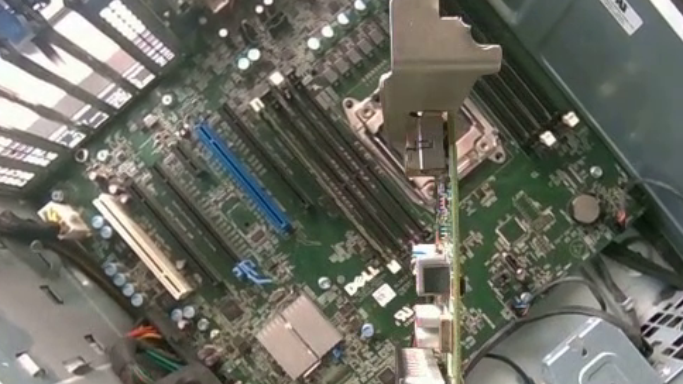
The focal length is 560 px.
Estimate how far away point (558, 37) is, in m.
0.346
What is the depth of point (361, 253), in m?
0.385
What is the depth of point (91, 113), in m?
0.356
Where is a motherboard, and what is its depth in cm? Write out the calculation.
Location: (253, 212)
Edge pixels: (196, 18), (473, 350)
Apparent size = sqrt((473 - 196)**2 + (350 - 18)**2) = 432 px
Actual size ~ 29.3 cm
Distance = focal length * actual size / apparent size = 560 * 29.3 / 432 = 38.0 cm
